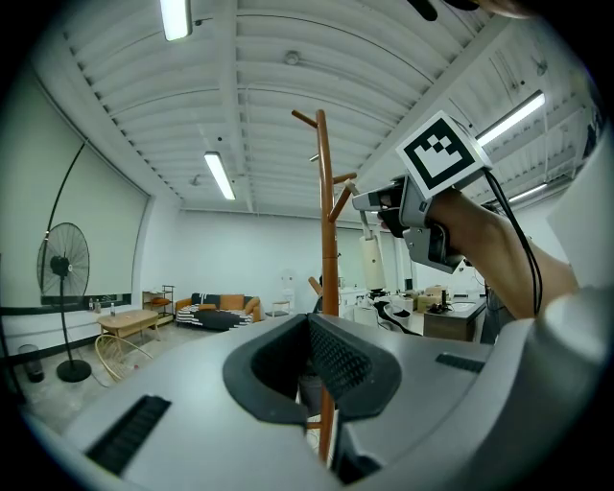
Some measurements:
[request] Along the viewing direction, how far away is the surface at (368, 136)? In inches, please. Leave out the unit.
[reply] 86.0
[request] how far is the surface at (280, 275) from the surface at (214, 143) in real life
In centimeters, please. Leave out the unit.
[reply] 392.8
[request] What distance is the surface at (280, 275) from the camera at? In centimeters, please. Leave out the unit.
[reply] 458.9
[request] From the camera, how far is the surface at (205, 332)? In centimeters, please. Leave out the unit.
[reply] 299.0
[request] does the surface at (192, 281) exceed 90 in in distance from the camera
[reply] Yes.
